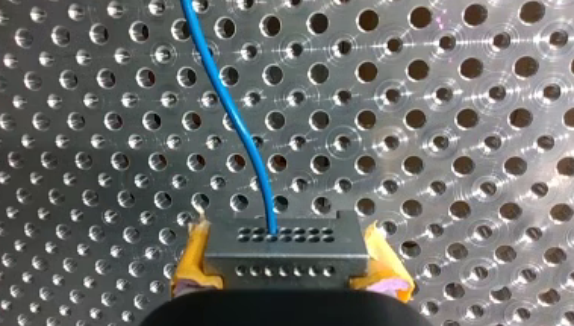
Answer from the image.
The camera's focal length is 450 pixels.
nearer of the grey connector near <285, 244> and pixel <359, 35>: The grey connector near <285, 244>
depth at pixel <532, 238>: 0.198m
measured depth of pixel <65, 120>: 0.225m
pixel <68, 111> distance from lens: 0.223m
